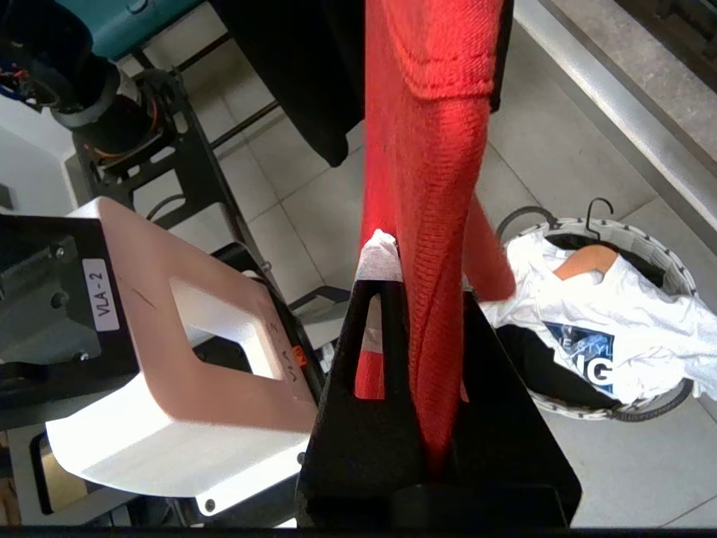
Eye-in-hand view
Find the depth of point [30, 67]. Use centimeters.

around 41.0cm

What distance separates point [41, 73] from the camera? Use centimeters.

around 41.8cm

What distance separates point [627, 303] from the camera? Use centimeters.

around 82.6cm

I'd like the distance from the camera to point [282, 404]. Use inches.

around 15.2in

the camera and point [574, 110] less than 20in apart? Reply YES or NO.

NO

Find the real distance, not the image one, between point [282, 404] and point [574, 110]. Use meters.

around 1.229m

